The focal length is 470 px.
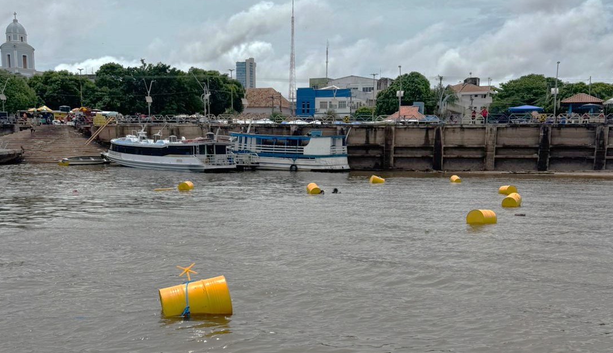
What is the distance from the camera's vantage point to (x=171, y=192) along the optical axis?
1055 inches

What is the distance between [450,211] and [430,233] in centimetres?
497

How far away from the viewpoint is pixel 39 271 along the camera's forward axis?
40.3 feet

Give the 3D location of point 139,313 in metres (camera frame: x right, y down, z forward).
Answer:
(-3.34, 2.76, 9.57)

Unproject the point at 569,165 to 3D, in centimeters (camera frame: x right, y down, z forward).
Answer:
(2228, -96, 3904)

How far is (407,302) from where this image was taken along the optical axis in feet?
33.0

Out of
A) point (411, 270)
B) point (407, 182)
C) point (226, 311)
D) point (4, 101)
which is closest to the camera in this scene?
point (226, 311)

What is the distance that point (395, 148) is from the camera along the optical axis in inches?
1651

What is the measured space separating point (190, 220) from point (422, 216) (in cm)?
950

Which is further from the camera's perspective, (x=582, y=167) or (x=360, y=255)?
(x=582, y=167)

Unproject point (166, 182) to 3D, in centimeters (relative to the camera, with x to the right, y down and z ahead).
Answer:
(-942, 38, 3178)

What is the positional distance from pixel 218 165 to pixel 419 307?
3082 cm

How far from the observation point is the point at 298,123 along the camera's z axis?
4562 cm

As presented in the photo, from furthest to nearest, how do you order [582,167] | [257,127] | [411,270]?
[257,127], [582,167], [411,270]

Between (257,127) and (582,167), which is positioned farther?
(257,127)

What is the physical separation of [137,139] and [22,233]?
2599 cm

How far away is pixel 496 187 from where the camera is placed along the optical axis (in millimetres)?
29900

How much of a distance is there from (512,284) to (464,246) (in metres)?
3.53

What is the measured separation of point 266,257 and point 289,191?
47.1ft

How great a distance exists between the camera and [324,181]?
3336 centimetres

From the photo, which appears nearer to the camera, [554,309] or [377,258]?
[554,309]

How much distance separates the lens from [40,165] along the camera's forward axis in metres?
42.1

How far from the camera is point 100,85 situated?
236ft
